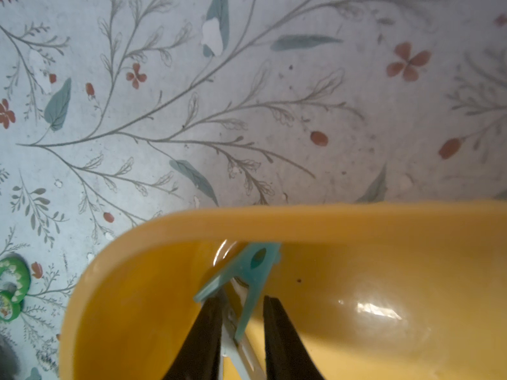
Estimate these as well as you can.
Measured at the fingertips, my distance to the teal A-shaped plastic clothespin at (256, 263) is 20 mm.
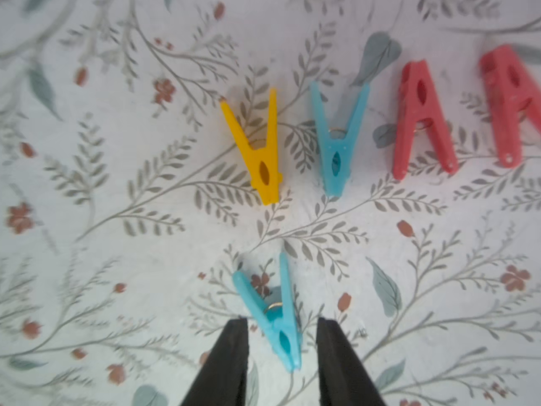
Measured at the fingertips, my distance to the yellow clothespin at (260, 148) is 90 mm.
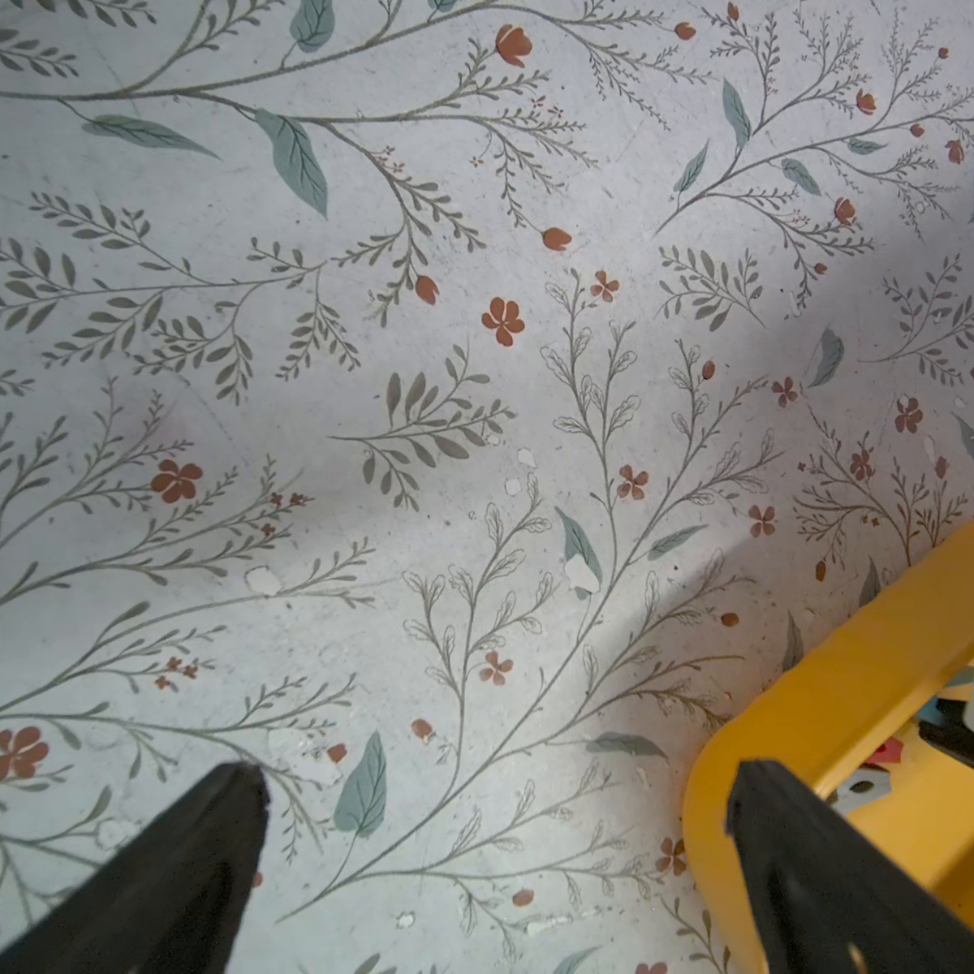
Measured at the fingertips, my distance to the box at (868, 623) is 204 mm.
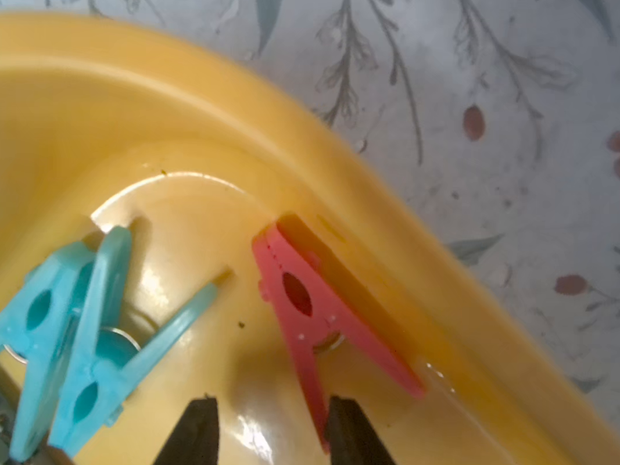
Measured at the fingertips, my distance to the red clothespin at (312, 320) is 25 mm.
